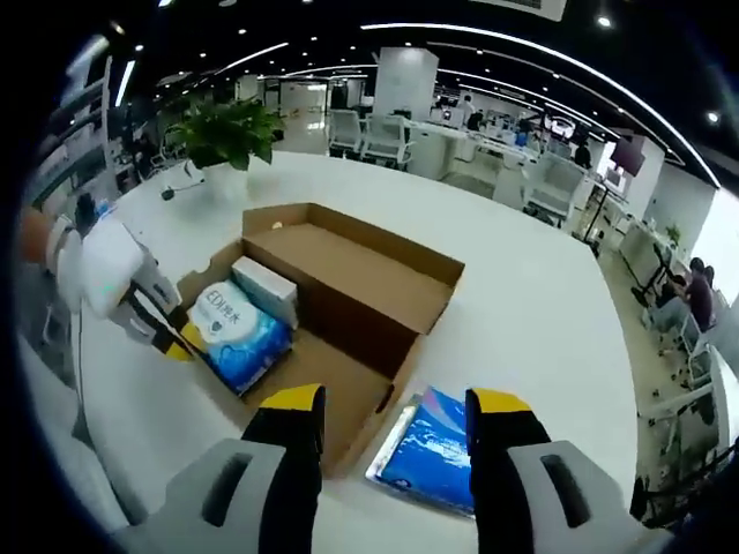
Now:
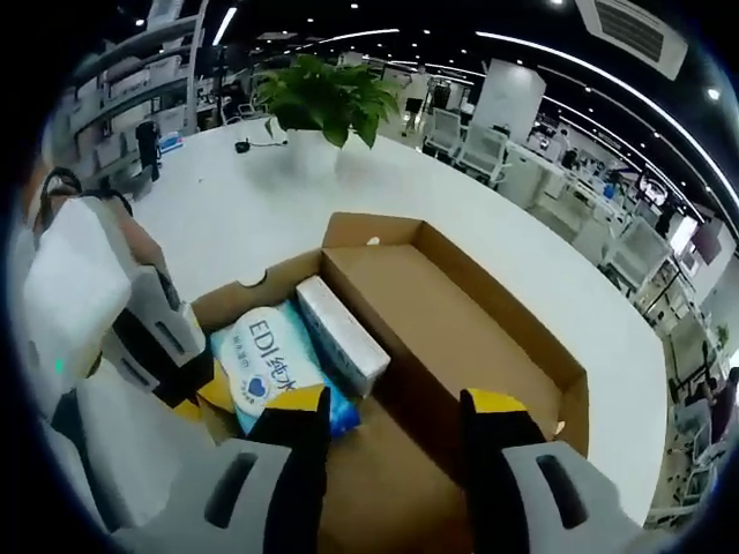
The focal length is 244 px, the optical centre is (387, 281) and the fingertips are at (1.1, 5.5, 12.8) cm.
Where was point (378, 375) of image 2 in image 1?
[292, 298]
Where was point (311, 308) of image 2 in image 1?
[243, 275]
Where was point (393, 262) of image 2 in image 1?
[296, 235]
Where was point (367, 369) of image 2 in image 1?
[283, 296]
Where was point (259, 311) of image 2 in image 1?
[211, 286]
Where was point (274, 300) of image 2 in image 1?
[219, 279]
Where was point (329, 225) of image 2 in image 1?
[243, 221]
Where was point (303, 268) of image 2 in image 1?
[233, 252]
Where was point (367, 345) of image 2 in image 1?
[281, 282]
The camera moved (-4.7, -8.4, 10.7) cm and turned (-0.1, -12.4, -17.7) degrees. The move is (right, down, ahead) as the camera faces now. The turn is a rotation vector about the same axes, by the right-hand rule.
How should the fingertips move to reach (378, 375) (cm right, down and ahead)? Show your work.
Match in image 1: (292, 298)
Lens distortion: small
With the camera's turn undone = (292, 298) rotated by (0.1, 12.4, 17.7) degrees = (348, 276)
Disparity in y = 276 - 375 = -99 px
Pixels from centre = 276 - 281 = -5 px
Depth = (focal length * move down - pixels from centre * move ahead) / disparity = (244 * (-8.4) - (-5) * 10.7) / (-99) = (-2049.6 - (-53.5)) / (-99) = -1996.1 / (-99) = 20.2 cm
Right of the camera ~ -0.8 cm
Down from the camera ~ 8.2 cm
Offset = (right, down, depth) - fingertips = (-0.8, 8.2, 20.2) - (1.1, 5.5, 12.8) = (-1.9, 2.7, 7.4) cm
Between the fingers? no
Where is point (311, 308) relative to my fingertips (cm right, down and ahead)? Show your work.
Match in image 1: (243, 275)
Lens distortion: too large to triangulate
Depth ~ 22.1 cm
Right of the camera ~ -7.2 cm
Down from the camera ~ 2.5 cm
Offset = (right, down, depth) - fingertips = (-7.2, 2.5, 22.1) - (1.1, 5.5, 12.8) = (-8.3, -3.0, 9.3) cm
Between the fingers? no
